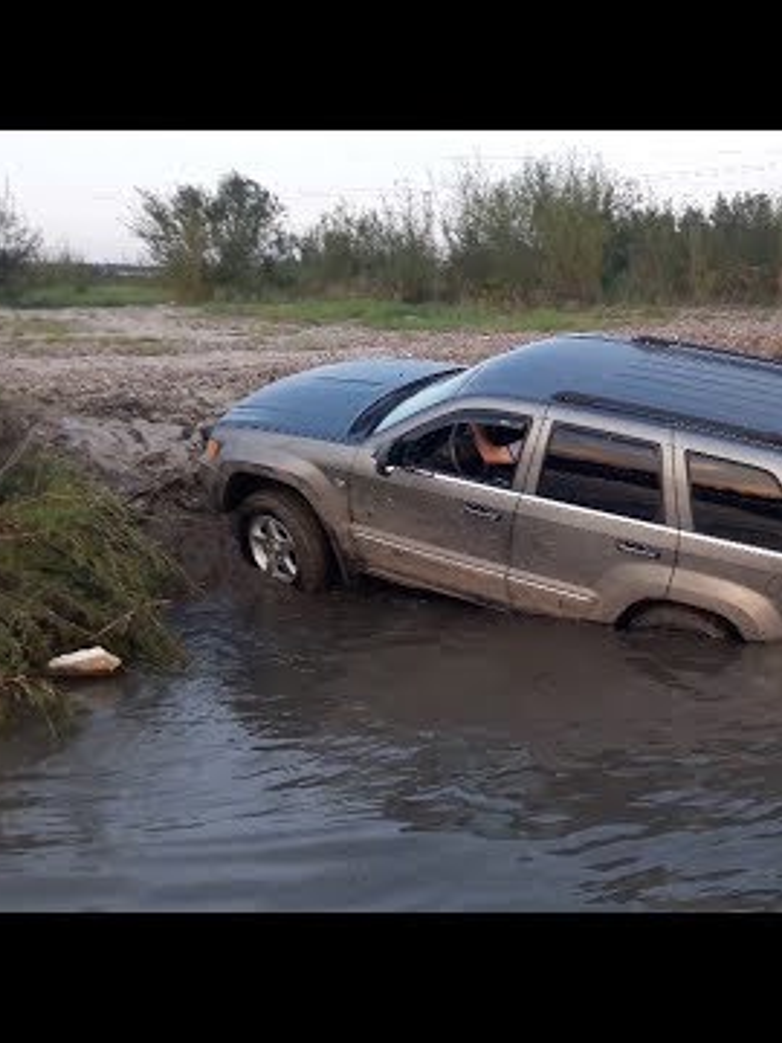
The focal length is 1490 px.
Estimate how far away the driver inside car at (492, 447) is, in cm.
905.5
